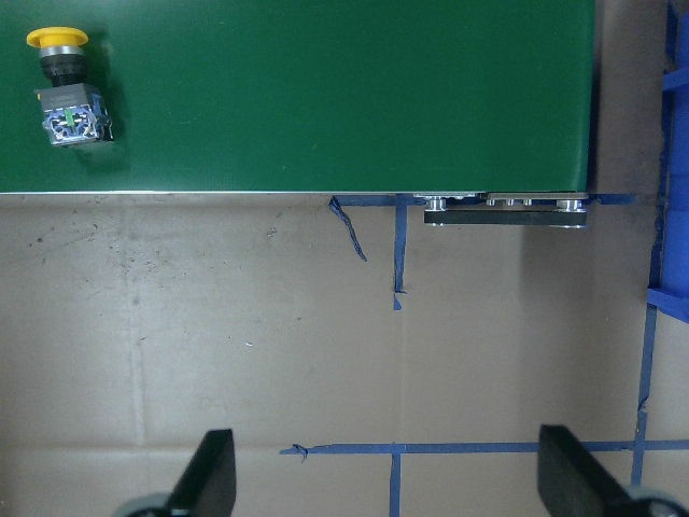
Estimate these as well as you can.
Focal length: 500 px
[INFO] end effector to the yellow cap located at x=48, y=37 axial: 21.5cm
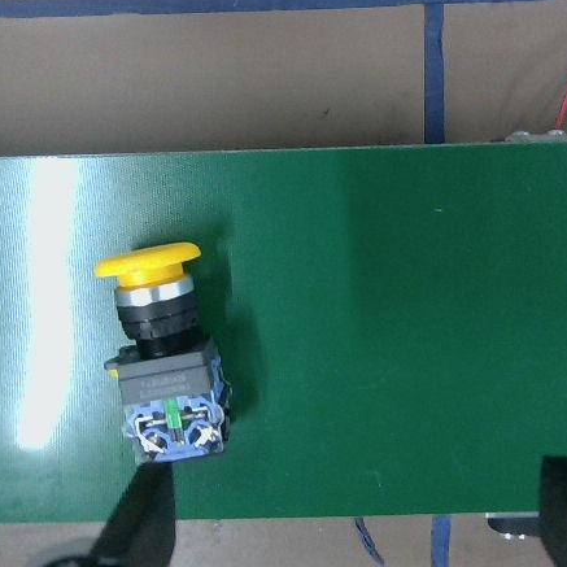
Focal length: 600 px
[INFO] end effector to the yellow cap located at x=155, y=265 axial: 6.4cm
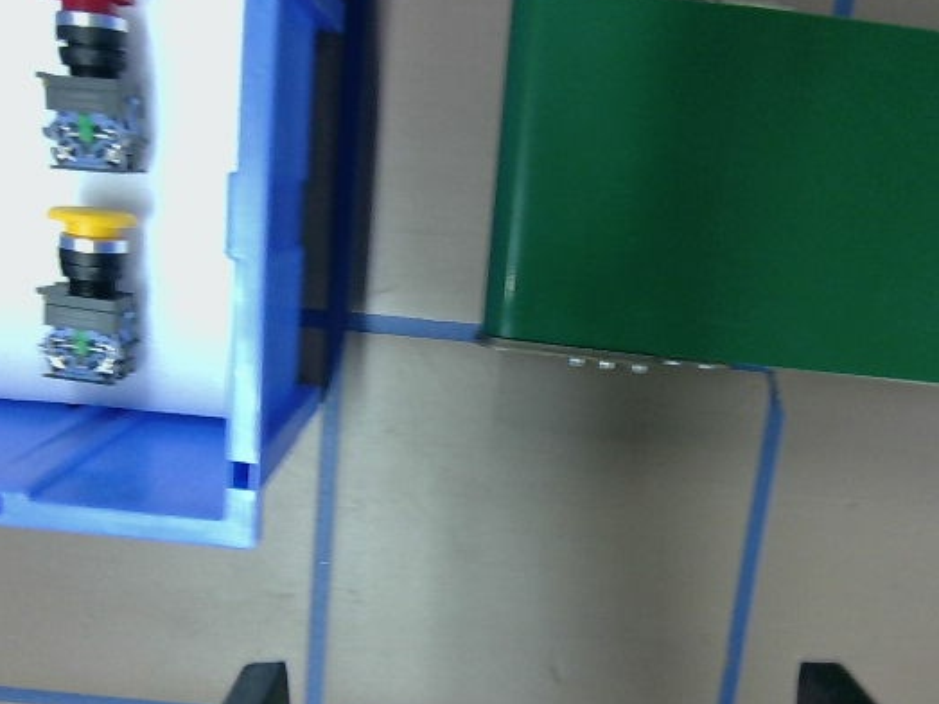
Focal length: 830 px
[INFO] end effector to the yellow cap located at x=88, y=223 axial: 22.3cm
